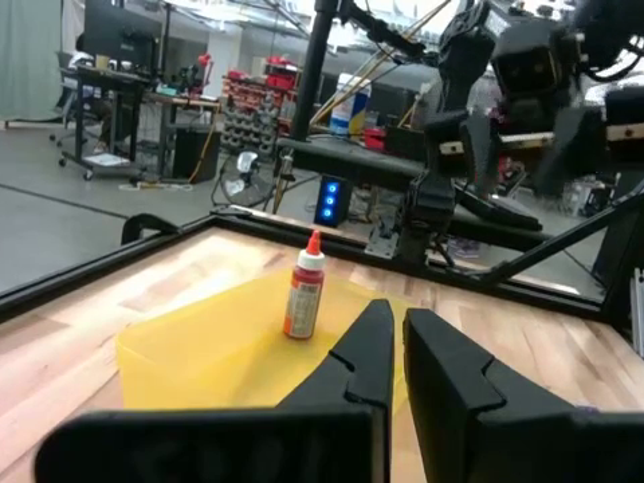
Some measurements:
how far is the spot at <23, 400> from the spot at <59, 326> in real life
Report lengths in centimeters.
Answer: 12.6 cm
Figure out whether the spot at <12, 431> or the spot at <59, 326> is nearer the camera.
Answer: the spot at <12, 431>
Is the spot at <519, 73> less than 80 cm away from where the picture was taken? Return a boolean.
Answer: true
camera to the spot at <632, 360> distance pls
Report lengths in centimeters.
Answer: 67.1 cm
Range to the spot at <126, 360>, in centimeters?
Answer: 35.8 cm
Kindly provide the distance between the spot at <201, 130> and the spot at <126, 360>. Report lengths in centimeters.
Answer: 410.0 cm
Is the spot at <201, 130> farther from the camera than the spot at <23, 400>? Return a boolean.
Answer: true
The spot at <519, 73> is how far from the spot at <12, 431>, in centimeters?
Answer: 49.5 cm
